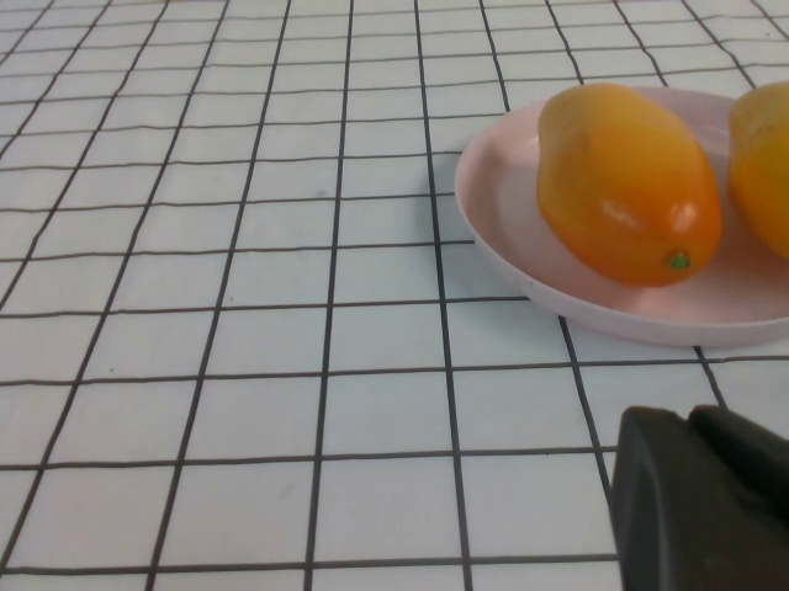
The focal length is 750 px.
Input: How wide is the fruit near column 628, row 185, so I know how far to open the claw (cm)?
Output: 7.0 centimetres
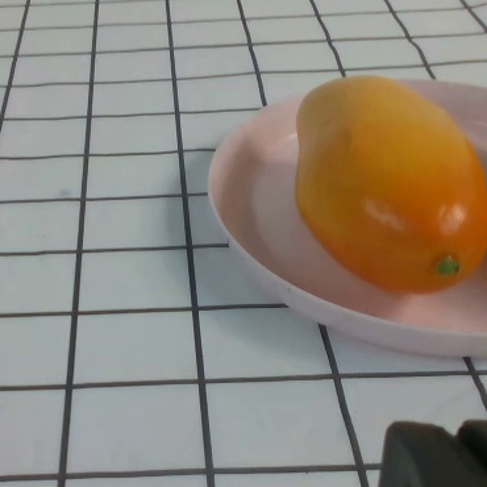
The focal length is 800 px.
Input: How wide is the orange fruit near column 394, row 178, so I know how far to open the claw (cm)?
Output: 7.0 centimetres
